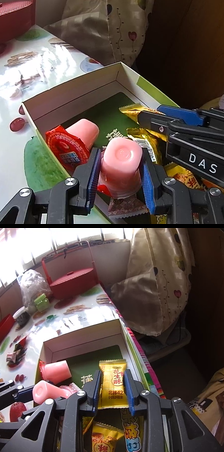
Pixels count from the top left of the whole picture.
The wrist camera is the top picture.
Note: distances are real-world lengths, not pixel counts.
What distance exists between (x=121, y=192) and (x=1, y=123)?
15.6 centimetres

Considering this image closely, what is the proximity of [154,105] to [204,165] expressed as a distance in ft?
0.466

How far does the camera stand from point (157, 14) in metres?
0.684

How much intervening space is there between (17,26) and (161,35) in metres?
0.723

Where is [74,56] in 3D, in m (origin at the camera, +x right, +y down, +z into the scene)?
(-0.071, -0.104, 0.266)

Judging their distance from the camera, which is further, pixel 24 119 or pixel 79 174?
pixel 24 119

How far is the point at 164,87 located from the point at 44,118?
87.4cm

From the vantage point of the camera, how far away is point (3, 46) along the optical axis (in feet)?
0.856

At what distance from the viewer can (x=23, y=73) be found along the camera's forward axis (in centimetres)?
21.3

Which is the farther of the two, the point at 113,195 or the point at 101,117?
the point at 101,117

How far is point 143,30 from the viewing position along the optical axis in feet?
1.825

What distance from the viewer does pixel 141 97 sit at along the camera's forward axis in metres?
0.215

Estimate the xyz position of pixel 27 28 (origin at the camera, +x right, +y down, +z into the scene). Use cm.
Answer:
(-23.4, -23.0, 32.8)

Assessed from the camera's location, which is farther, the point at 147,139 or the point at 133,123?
the point at 133,123

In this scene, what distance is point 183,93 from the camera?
86.0cm

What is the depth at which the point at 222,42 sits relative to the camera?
562 millimetres

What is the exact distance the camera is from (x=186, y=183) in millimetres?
129

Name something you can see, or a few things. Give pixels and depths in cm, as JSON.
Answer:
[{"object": "open white cardboard box", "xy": [74, 89], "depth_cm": 18.1}, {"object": "pink jelly cup", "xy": [121, 165], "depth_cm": 9.3}]
